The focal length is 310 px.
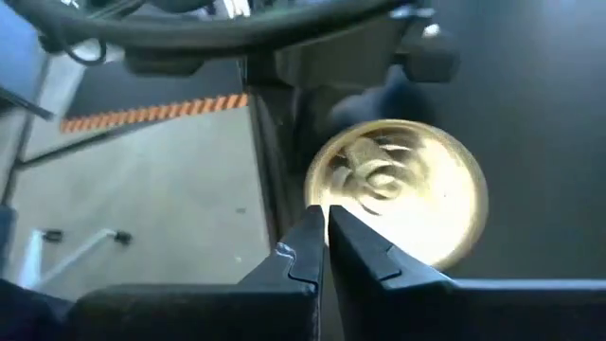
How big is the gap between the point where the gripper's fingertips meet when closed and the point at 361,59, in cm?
8.9

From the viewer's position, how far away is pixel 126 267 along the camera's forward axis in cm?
115.8

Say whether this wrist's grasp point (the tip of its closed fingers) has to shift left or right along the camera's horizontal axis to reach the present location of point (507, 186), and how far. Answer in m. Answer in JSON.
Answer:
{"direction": "right", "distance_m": 0.122}

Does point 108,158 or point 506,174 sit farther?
point 108,158

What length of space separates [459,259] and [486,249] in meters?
0.02

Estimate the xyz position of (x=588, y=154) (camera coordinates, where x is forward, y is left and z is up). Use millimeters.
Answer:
(192, -180, 9)

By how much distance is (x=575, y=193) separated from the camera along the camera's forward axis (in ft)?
0.61

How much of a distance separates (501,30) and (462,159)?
12.4 cm

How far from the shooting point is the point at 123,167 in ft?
4.61

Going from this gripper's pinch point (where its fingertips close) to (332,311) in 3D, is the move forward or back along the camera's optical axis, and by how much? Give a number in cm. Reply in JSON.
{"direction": "forward", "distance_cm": 8.3}

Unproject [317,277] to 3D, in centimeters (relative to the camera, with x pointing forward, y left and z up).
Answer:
(6.1, -0.3, -2.1)

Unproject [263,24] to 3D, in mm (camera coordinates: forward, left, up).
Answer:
(136, 16, 64)

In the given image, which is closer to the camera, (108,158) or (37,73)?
(108,158)

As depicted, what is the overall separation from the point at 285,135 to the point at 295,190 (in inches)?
1.79

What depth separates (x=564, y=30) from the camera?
0.23 m

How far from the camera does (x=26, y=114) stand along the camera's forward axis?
1.81 m

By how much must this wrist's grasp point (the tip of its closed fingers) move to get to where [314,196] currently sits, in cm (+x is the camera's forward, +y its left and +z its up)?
(10.7, 0.1, 0.0)

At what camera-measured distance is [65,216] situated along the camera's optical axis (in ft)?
4.50

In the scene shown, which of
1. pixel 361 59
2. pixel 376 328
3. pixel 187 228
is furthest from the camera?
pixel 187 228

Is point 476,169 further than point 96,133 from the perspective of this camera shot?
No

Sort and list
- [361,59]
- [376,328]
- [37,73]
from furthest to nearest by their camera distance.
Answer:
[37,73]
[361,59]
[376,328]

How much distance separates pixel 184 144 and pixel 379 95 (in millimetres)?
1252

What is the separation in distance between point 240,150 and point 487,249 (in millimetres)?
1140

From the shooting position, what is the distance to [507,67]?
0.23m

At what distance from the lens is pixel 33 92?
1.89 metres

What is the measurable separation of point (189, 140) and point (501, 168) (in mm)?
1320

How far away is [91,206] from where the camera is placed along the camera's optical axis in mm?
1355
